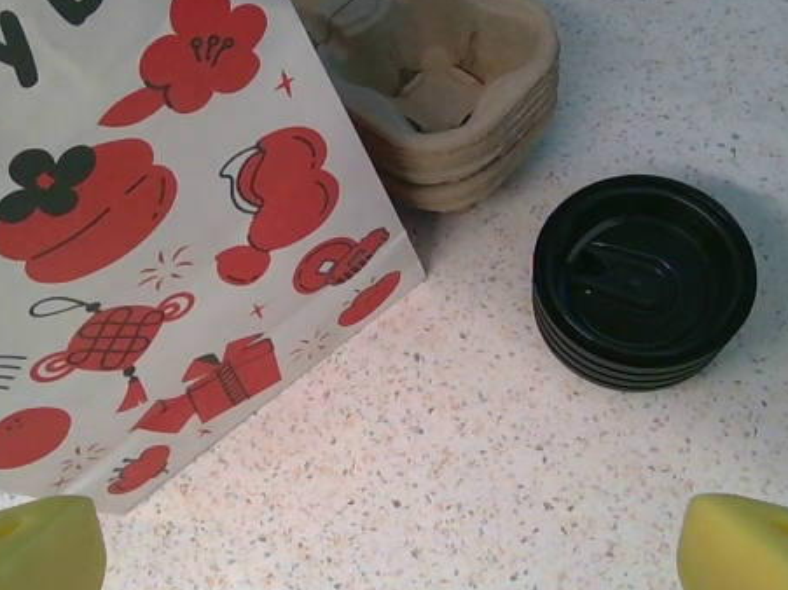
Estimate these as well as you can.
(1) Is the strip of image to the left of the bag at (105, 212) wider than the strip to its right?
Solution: no
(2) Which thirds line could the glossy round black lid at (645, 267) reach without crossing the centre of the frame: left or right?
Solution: right
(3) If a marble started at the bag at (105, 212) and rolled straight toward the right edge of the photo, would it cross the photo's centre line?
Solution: yes
